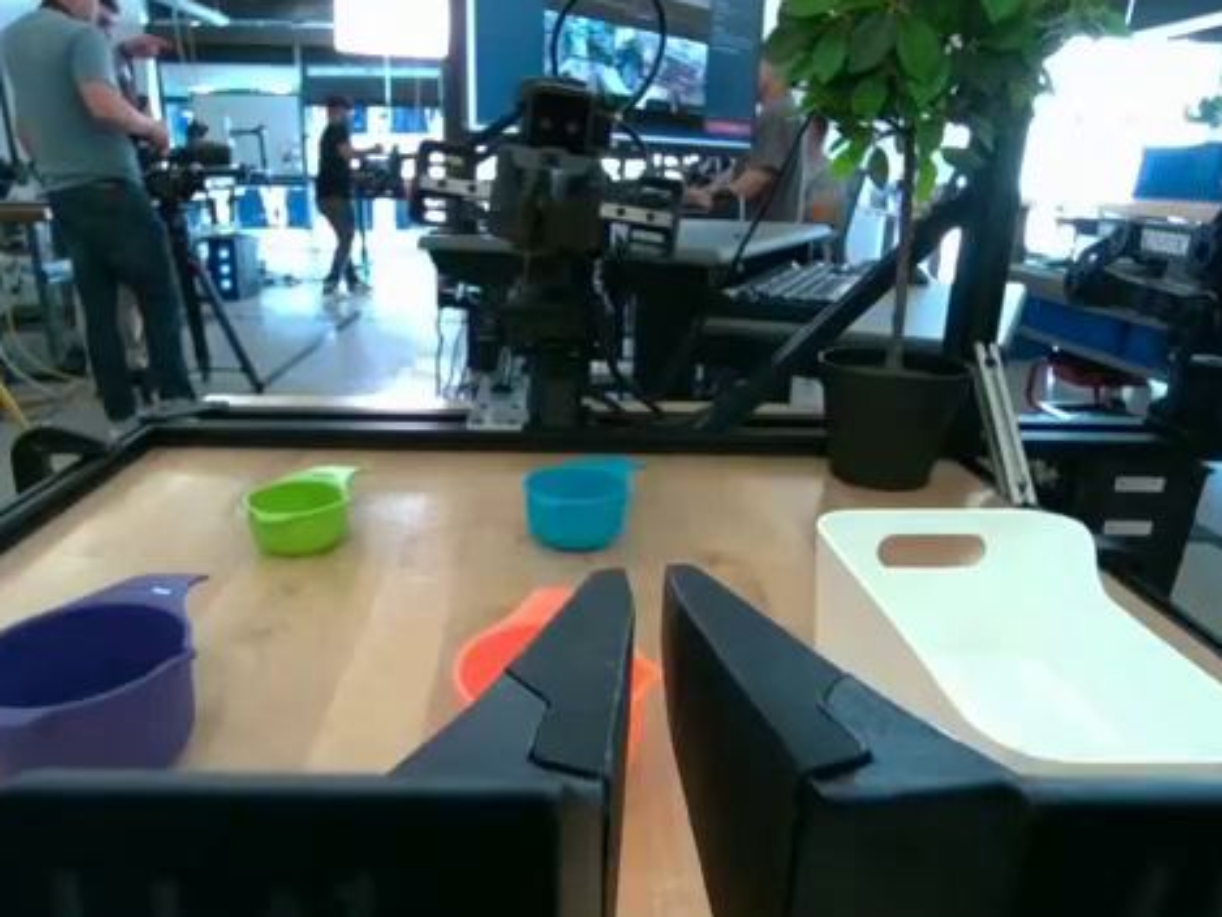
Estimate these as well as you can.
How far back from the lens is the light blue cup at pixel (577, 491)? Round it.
The camera is 60 cm from the light blue cup at pixel (577, 491).
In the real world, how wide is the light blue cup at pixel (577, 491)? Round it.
I'd estimate 7 cm.
